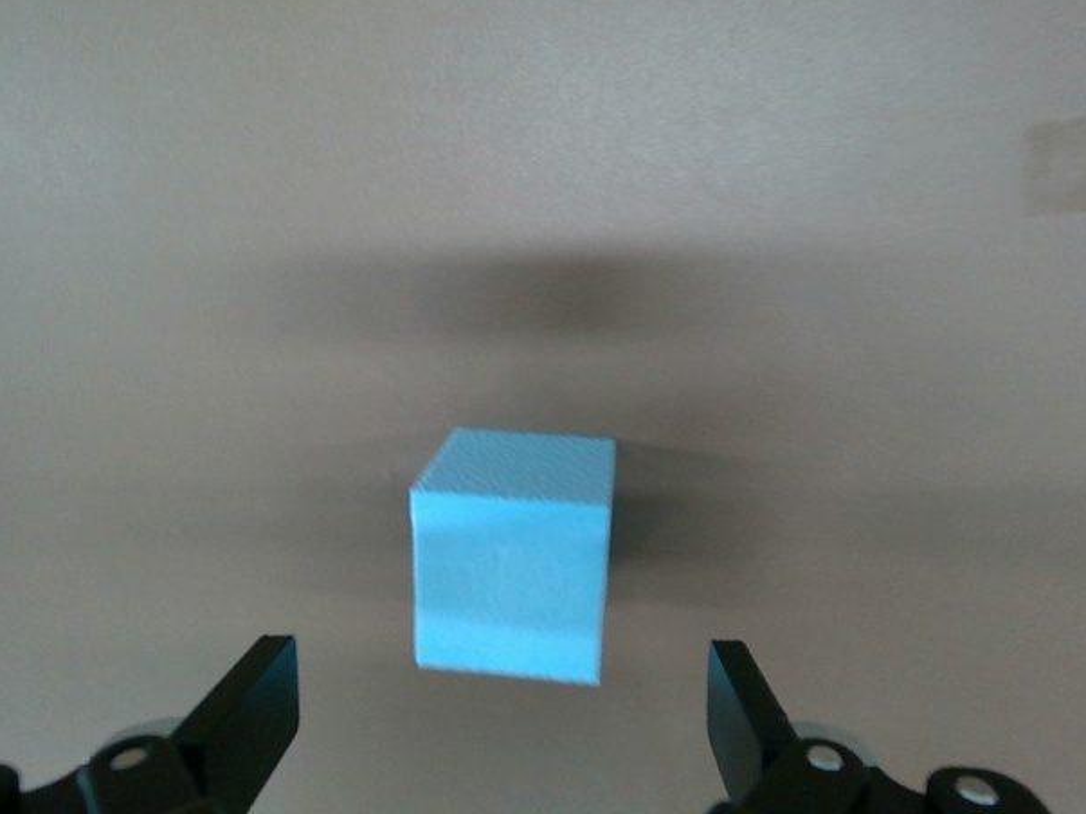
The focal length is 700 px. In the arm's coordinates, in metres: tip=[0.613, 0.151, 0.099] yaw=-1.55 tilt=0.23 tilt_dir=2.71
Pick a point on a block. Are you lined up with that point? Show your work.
Block: pixel (514, 553)
Spot straight below the gripper: (528, 562)
Error right in the image ~ -0.004 m
Error up in the image ~ 0.003 m
Image right, in the arm's axes = (cos(yaw), sin(yaw)) = (cos(-1.55), sin(-1.55)) = (0.021, -1.000)
Image up, in the arm's axes = (-sin(yaw), cos(yaw)) = (1.000, 0.021)
Move = error right * image right + error up * image up = -0.004 * (0.021, -1.000) + 0.003 * (1.000, 0.021) = (0.003, 0.004) m
Goal = tip + move = (0.613, 0.151) + (0.003, 0.004) = (0.616, 0.155) m
Distance to move = sqrt(0.003**2 + 0.004**2) = 0.005 m
Lined up (within 0.02 m)? 0.005 < 0.02, so yes
